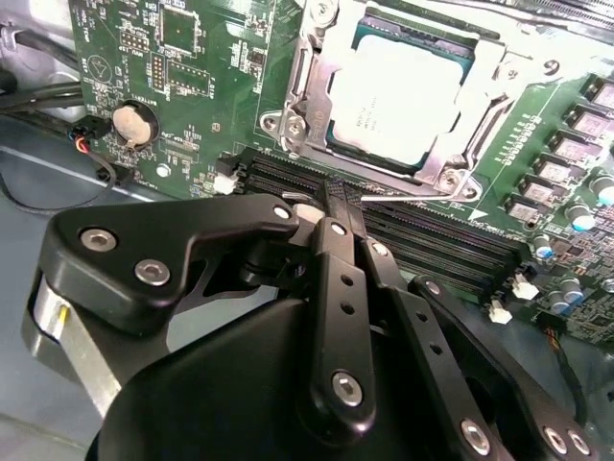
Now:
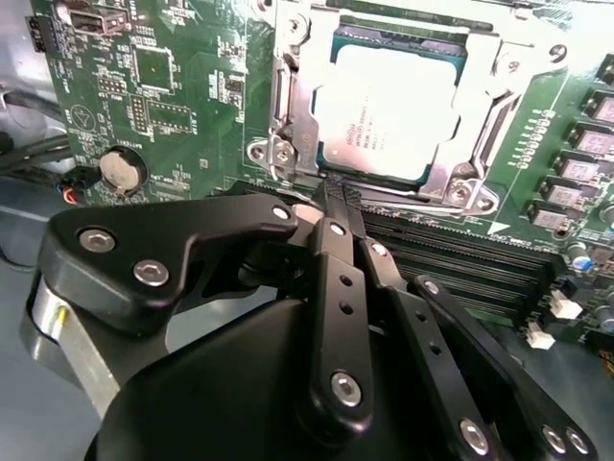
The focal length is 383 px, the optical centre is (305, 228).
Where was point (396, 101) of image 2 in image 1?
[406, 92]
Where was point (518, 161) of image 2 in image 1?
[503, 158]
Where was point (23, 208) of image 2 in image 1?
[24, 151]
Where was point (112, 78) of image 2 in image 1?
[135, 33]
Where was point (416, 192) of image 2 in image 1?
[412, 176]
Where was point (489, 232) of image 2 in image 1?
[470, 218]
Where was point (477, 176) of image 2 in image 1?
[467, 167]
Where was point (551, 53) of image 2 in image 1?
[545, 66]
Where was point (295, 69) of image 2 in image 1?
[318, 50]
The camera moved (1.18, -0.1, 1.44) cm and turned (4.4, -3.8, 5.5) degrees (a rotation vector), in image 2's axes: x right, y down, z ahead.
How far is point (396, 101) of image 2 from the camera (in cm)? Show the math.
In image 1: (406, 92)
Lens distortion: small
Corrected for the turn = (406, 92) rotated by (-4.4, 3.8, -5.5) degrees = (419, 112)
Disparity in x = 419 - 396 = 23 px
Pixels from centre = 419 - 305 = 114 px
Depth = (focal length * move right - pixels from centre * move ahead) / disparity = (383 * 1.18 - 114 * 1.44) / 23 = (451.94 - 164.16) / 23 = 287.78 / 23 = 12.5 cm
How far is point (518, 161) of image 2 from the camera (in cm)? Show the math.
In image 1: (503, 158)
Lens distortion: small
Corrected for the turn = (503, 158) rotated by (-4.4, 3.8, -5.5) degrees = (527, 166)
Disparity in x = 527 - 518 = 9 px, too small to triangulate
Depth by eye: about 13.7 cm
